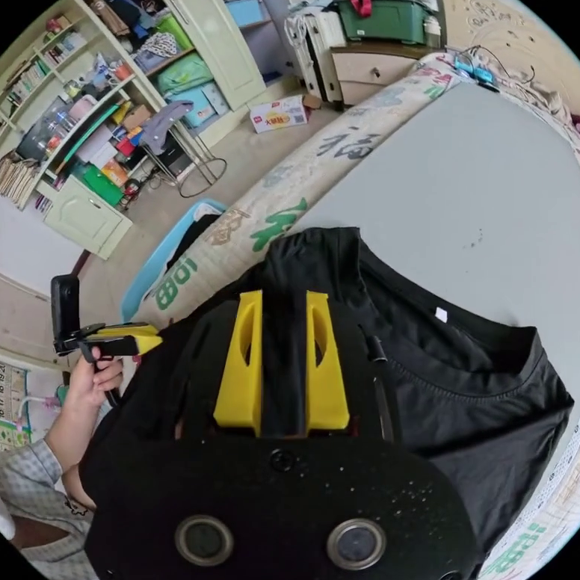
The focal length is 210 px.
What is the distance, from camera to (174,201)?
1.97 m

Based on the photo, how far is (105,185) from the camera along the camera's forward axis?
5.783 feet

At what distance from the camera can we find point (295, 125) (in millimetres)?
1837

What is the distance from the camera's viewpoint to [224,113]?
199.0 centimetres

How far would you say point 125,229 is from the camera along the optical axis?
6.845 feet

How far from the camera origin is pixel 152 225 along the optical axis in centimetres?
193.8

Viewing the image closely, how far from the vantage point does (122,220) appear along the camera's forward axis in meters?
1.99

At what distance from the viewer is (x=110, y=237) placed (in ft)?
6.49
